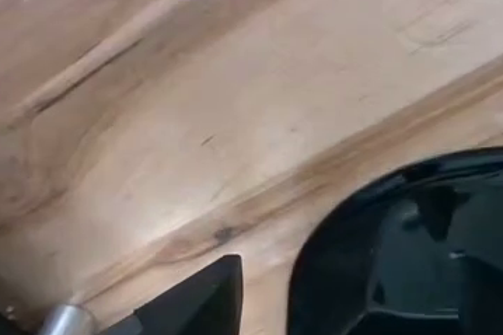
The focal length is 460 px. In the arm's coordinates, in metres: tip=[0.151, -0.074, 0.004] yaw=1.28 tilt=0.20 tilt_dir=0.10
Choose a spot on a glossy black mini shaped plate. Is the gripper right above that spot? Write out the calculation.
Glossy black mini shaped plate: pixel (426, 311)
Going straight down, the gripper lands at: (355, 271)
Gap right in the picture ≈ 0.017 m
Gap up in the picture ≈ -0.008 m
Picture right, in the arm's axes = (cos(yaw), sin(yaw)) = (cos(1.28), sin(1.28)) = (0.287, 0.958)
Picture up, in the arm's axes = (-sin(yaw), cos(yaw)) = (-0.958, 0.287)
Move = gap right × picture right + gap up × picture up = 0.017 × (0.287, 0.958) + (-0.008) × (-0.958, 0.287) = (0.013, 0.014) m
Target = tip + move = (0.151, -0.074) + (0.013, 0.014) = (0.164, -0.060) m
Length of the move = √(0.013² + 0.014²) = 0.019 m
Lined up (within 0.02 m)? 0.019 < 0.02, so yes
